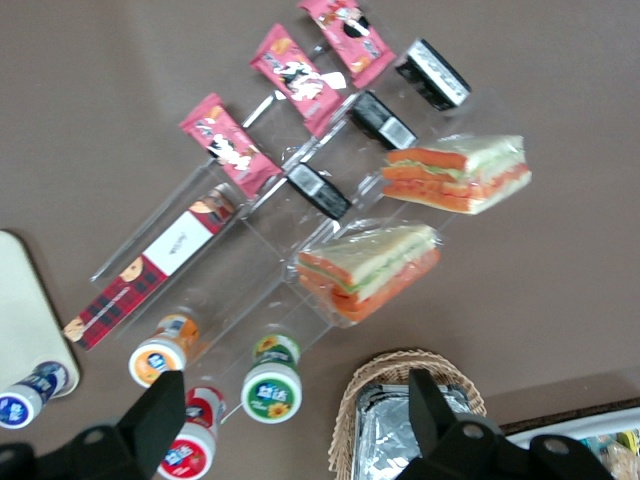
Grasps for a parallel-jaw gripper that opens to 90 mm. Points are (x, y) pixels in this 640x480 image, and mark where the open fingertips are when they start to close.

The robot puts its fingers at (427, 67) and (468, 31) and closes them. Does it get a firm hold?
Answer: No

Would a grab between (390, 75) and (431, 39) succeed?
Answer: Yes

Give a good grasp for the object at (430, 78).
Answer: [[412, 103], [443, 50]]

